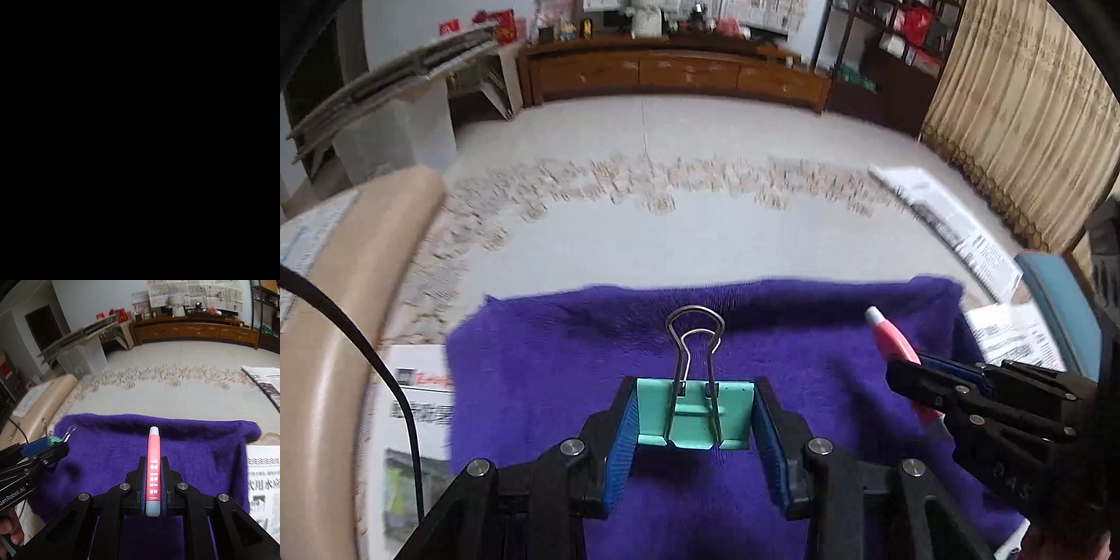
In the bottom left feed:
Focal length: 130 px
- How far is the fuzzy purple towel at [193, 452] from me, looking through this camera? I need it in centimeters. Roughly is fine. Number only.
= 17
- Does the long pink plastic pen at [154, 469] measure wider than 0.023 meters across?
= No.
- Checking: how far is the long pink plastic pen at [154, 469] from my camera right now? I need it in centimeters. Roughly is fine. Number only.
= 10
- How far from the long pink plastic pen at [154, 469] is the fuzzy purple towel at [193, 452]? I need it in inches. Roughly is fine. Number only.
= 4
